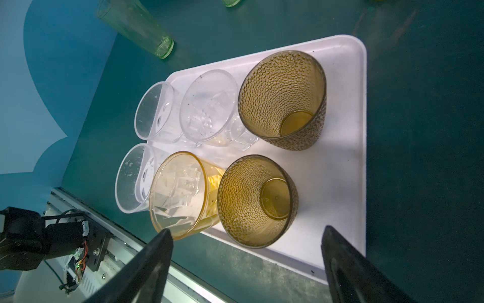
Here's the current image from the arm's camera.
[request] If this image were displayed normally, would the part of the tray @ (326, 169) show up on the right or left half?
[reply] right
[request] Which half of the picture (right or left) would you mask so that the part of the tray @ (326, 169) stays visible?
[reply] left
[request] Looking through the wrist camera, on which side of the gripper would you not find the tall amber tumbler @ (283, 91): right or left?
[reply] left
